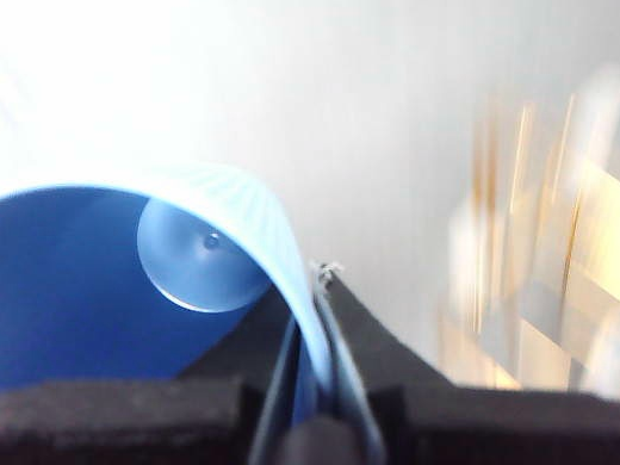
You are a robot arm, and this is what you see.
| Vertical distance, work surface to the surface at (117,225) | 31.1 cm. |
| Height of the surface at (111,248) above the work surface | 30.7 cm. |
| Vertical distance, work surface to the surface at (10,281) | 33.7 cm. |
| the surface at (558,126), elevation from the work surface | 0.0 cm. |
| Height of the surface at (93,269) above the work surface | 31.1 cm. |
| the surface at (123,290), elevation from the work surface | 29.5 cm. |
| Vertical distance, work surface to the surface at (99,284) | 30.6 cm. |
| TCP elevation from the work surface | 33.3 cm. |
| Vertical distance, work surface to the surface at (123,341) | 29.3 cm. |
